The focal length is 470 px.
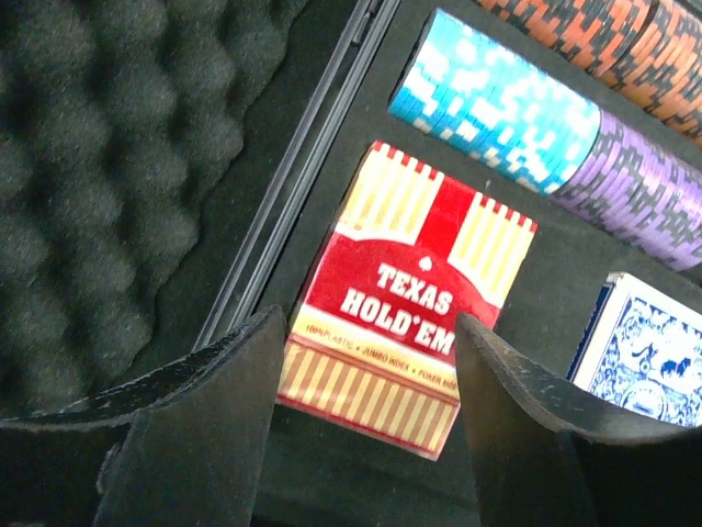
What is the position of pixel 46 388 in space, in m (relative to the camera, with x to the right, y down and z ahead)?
(-0.084, 0.035, 0.137)

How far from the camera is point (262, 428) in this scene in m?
0.123

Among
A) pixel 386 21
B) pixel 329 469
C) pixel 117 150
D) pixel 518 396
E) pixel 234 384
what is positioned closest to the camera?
pixel 518 396

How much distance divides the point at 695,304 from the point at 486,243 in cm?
10.3

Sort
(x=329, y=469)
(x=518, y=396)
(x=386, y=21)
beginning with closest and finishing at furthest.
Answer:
(x=518, y=396)
(x=386, y=21)
(x=329, y=469)

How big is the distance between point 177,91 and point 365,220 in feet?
0.219

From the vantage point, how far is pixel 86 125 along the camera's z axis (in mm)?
120

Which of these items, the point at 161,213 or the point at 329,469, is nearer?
the point at 161,213

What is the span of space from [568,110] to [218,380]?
13.9 cm

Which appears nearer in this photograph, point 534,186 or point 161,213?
point 161,213

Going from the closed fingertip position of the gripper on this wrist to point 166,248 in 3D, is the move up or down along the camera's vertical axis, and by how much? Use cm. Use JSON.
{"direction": "up", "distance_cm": 2.3}

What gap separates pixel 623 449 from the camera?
43mm

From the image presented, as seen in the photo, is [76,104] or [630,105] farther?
[630,105]

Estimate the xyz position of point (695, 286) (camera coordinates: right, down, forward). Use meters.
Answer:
(0.145, 0.009, 0.186)

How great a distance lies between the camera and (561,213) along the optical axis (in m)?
0.174

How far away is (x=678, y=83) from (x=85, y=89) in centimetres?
19.6

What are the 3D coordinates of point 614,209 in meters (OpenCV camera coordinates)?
(0.097, -0.020, 0.166)

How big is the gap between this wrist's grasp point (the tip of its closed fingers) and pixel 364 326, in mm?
7

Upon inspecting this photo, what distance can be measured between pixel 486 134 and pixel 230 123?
8.4 centimetres

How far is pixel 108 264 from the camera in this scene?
13.7 cm

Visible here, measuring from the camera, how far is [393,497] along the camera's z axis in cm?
18.8

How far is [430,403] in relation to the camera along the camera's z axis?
16.0 cm

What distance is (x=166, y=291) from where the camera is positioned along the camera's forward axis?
0.156 meters

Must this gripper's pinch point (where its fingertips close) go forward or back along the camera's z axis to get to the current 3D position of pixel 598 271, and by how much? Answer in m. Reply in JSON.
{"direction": "forward", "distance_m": 0.028}

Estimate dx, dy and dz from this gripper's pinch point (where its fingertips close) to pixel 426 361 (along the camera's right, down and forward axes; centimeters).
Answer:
(1.9, 1.5, 1.0)

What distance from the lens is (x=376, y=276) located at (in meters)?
0.156
